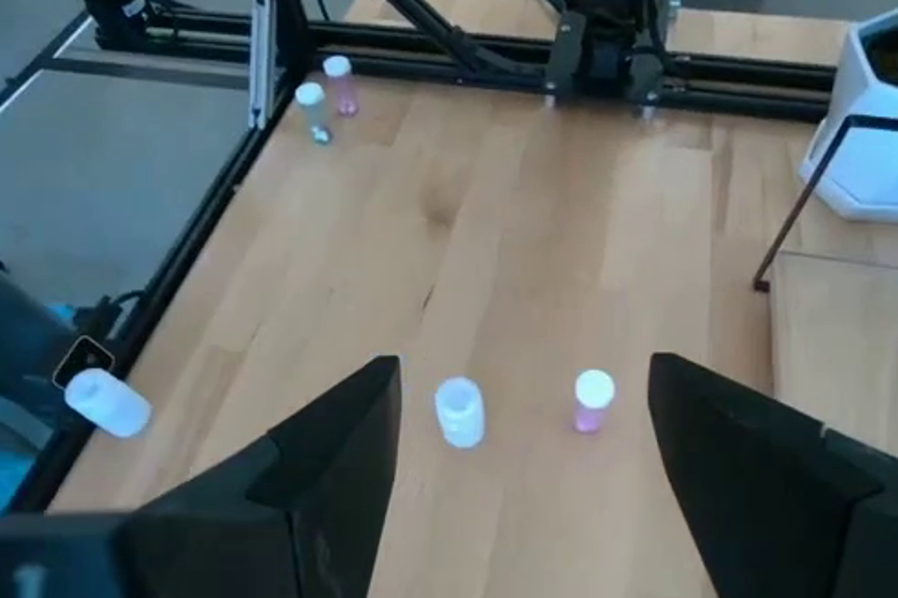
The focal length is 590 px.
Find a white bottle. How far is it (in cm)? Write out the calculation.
Position in the image: (106, 402)
Endpoints: (73, 379), (143, 425)
Apparent size = sqrt((143 - 73)^2 + (425 - 379)^2) = 84 px
Physical size ≈ 6.5 cm
Depth = focal length * physical size / apparent size = 590 * 6.5 / 84 = 45.7 cm
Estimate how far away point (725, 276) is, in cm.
52.0
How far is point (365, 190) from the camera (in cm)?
60.4
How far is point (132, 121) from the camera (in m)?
2.014
